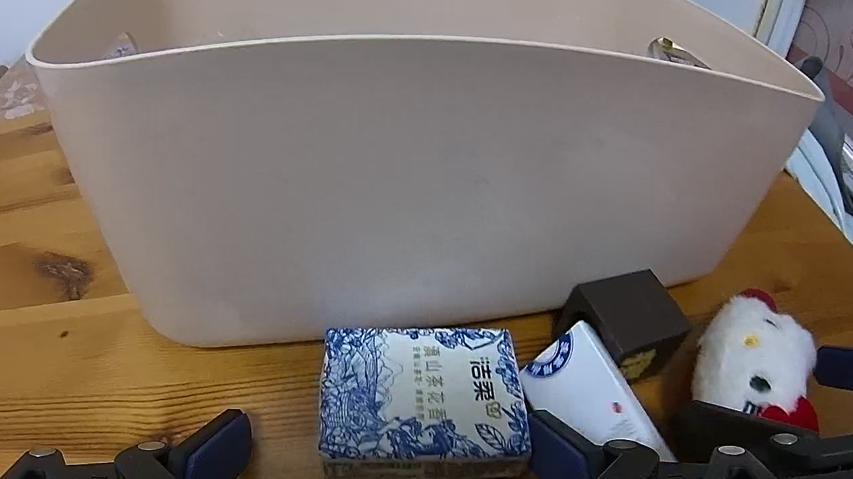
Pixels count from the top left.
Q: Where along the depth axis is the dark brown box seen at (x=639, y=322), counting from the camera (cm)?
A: 16.5 centimetres
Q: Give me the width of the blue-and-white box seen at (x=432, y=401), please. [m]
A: 0.063 metres
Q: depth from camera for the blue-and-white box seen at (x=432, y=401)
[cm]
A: 15.0 centimetres
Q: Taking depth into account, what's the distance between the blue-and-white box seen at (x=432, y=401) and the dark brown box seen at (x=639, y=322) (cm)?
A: 8.2 centimetres
